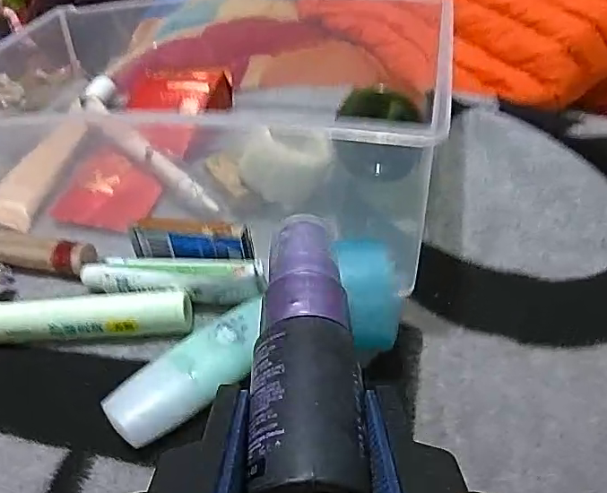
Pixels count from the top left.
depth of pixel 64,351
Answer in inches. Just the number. 8
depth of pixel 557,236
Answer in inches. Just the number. 9
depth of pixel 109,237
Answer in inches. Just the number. 9
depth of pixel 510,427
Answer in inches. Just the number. 6
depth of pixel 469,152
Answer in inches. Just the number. 11
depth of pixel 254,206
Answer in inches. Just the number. 8
